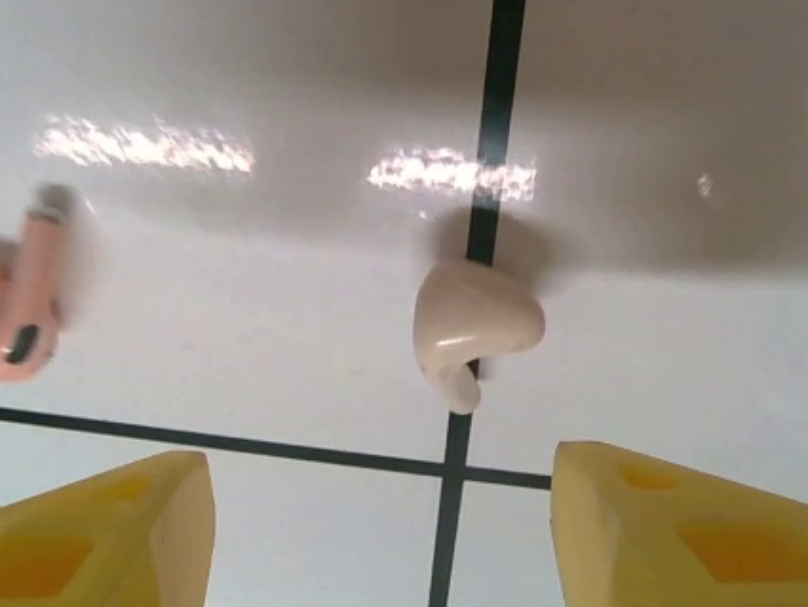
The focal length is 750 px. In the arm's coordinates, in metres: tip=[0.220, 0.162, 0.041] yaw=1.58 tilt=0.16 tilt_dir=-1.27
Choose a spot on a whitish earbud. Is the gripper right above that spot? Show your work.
Whitish earbud: pixel (474, 318)
Spot straight below the gripper: (404, 345)
Gap right in the image ≈ 0.011 m
Gap up in the image ≈ 0.008 m
Image right, in the arm's axes = (cos(yaw), sin(yaw)) = (cos(1.58), sin(1.58)) = (-0.009, 1.000)
Image up, in the arm's axes = (-sin(yaw), cos(yaw)) = (-1.000, -0.009)
Move = gap right × image right + gap up × image up = 0.011 × (-0.009, 1.000) + 0.008 × (-1.000, -0.009) = (-0.008, 0.011) m
Goal = tip + move = (0.220, 0.162) + (-0.008, 0.011) = (0.212, 0.173) m
Length of the move = √((-0.008)² + 0.011²) = 0.014 m
Lined up (within 0.02 m)? 0.014 < 0.02, so yes
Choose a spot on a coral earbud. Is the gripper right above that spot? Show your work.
Coral earbud: pixel (4, 309)
Spot straight below the gripper: (404, 345)
Gap right in the image ≈ -0.062 m
Gap up in the image ≈ 0.007 m
Image right, in the arm's axes = (cos(yaw), sin(yaw)) = (cos(1.58), sin(1.58)) = (-0.009, 1.000)
Image up, in the arm's axes = (-sin(yaw), cos(yaw)) = (-1.000, -0.009)
Move = gap right × image right + gap up × image up = -0.062 × (-0.009, 1.000) + 0.007 × (-1.000, -0.009) = (-0.006, -0.062) m
Goal = tip + move = (0.220, 0.162) + (-0.006, -0.062) = (0.214, 0.100) m
Length of the move = √((-0.006)² + (-0.062)²) = 0.062 m
Lined up (within 0.02 m)? 0.062 ≥ 0.02, so no
